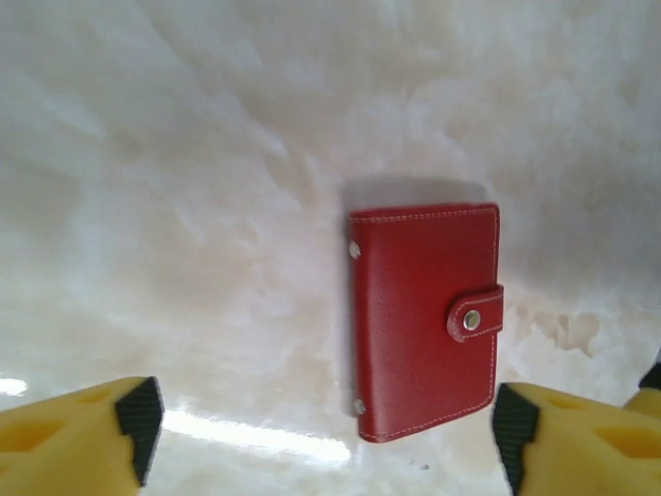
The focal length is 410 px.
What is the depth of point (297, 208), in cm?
17.3
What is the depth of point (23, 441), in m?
0.071
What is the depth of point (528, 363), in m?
0.239
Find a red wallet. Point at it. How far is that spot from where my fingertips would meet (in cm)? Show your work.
Where the fingertips would meet: at (327, 399), depth ~ 9.4 cm
Red wallet: at (428, 293), depth ~ 18.1 cm
Ahead = object depth - fingertip depth = 18.1 - 9.4 = 8.7 cm
Right of the fingertips ~ 4.6 cm
Down from the fingertips ~ -1.5 cm
Straight-line distance = sqrt(ahead**2 + right**2 + down**2) = sqrt(8.7**2 + 4.6**2 + (-1.5)**2) = 10.0 cm
